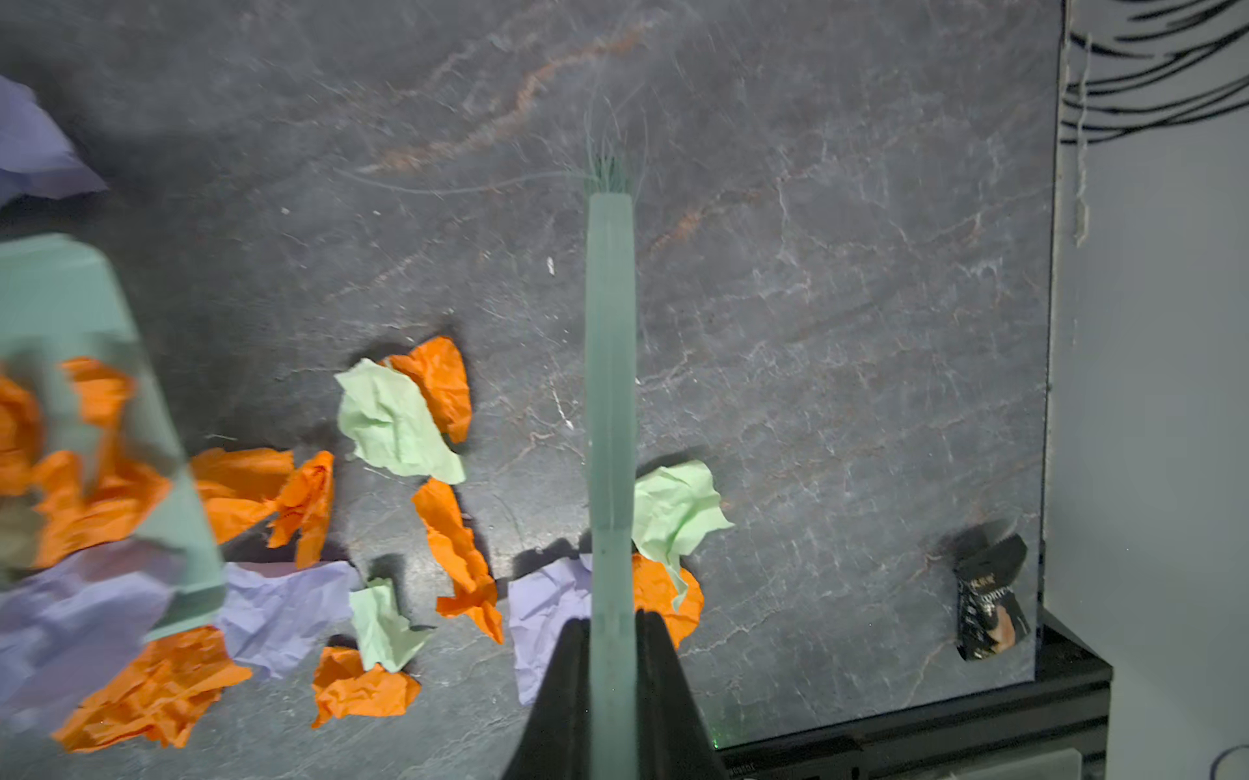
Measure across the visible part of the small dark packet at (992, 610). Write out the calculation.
Actual size ≈ 6.9 cm
Edges: (990, 547), (995, 654)
Size in the image = √((995 - 990)² + (654 - 547)²) = 107 px
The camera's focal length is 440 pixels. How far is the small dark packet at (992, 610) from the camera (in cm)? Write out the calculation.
Distance = focal length × actual size / size in the image = 440 × 6.9 / 107 = 28.4 cm
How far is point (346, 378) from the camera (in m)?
0.236
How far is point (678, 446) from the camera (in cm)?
27.8
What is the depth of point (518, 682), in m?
0.266
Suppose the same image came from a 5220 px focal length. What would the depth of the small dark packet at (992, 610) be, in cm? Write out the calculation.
Distance = focal length × actual size / size in the image = 5220 × 6.9 / 107 = 336.6 cm
